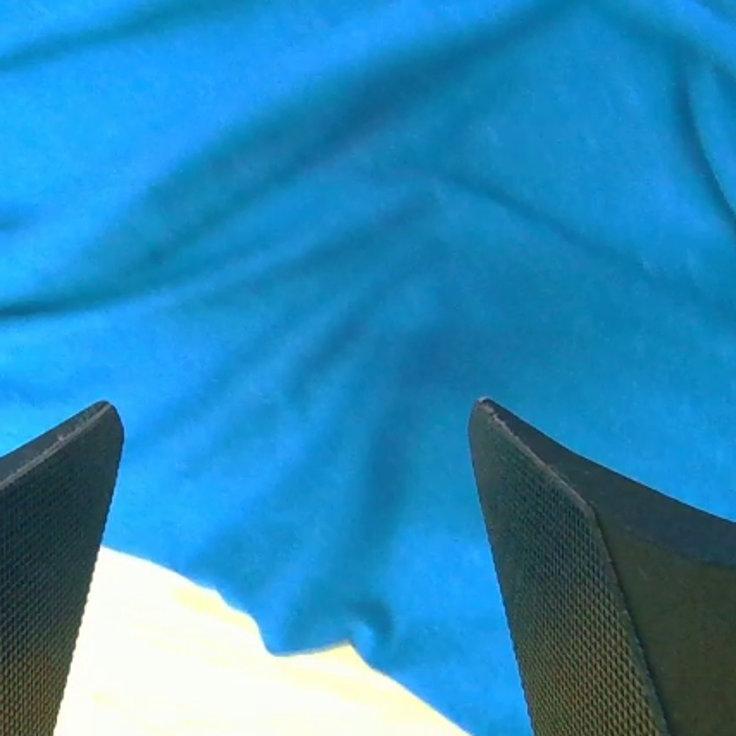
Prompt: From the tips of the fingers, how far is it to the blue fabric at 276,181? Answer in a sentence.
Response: The blue fabric at 276,181 lies roughly 0.084 m from the fingertips.

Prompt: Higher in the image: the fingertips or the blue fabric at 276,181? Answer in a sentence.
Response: The blue fabric at 276,181 is higher in the image.

